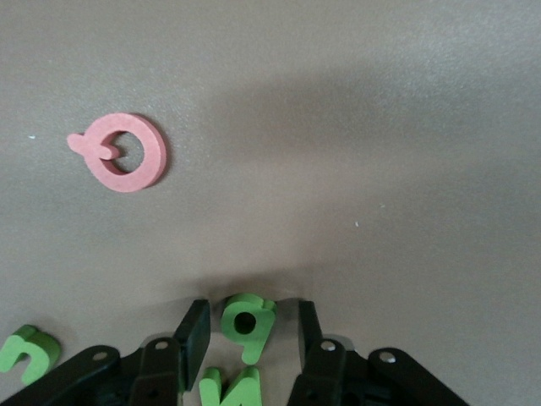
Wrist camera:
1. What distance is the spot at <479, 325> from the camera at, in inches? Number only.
6.4
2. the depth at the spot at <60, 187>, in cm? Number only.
14.5
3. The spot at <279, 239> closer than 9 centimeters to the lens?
No
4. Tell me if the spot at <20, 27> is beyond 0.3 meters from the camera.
No
